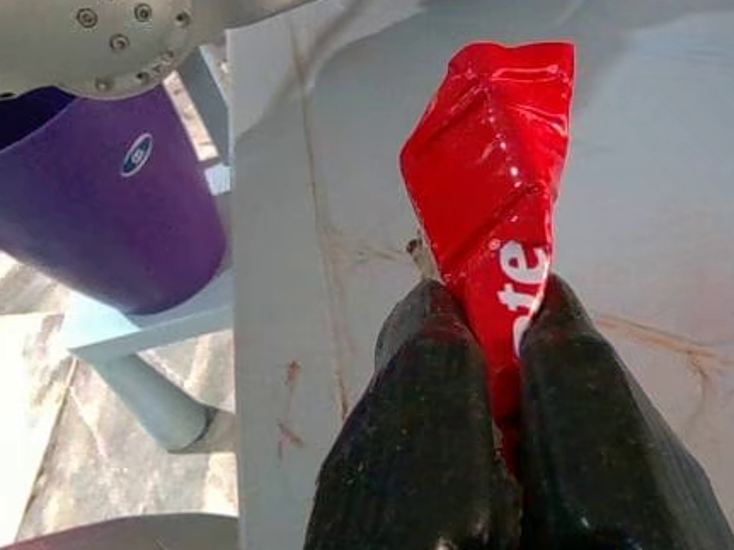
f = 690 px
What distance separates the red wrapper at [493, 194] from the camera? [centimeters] 8.4 cm
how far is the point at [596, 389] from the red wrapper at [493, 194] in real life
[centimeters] 3.0 cm
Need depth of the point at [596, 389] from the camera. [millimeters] 62 mm
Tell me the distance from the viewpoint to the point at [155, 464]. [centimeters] 97.3 cm
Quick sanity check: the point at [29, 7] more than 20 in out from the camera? no
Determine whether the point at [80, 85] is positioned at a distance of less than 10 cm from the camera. no
